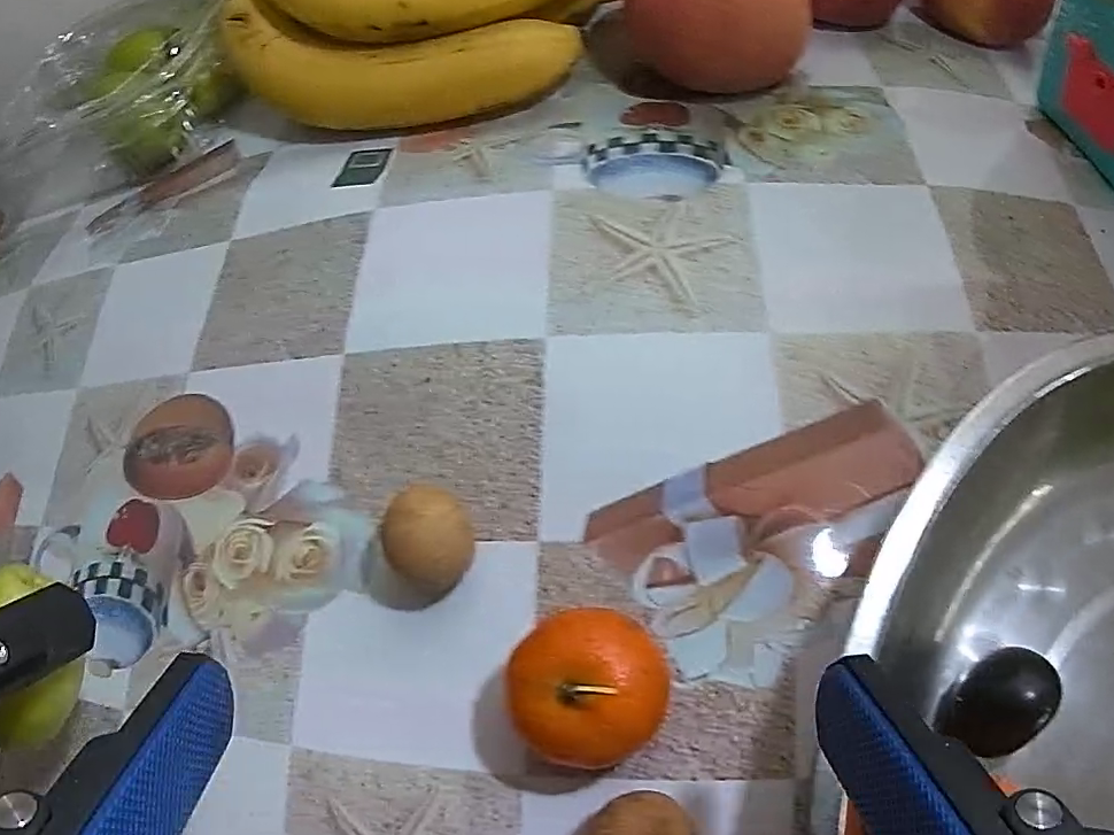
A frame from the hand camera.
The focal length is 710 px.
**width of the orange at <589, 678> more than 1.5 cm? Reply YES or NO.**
YES.

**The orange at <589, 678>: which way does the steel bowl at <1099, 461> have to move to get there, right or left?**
Left.

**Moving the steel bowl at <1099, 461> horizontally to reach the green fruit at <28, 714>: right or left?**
Left.

